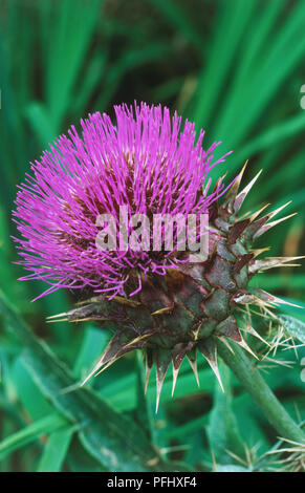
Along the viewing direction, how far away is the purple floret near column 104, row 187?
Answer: 15.3 cm
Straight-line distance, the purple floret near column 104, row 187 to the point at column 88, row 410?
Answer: 6.7 cm
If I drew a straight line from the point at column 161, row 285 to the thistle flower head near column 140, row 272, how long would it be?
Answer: 0.5 cm
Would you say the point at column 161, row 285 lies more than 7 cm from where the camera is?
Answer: Yes
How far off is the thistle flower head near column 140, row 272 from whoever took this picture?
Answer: 15.2 cm
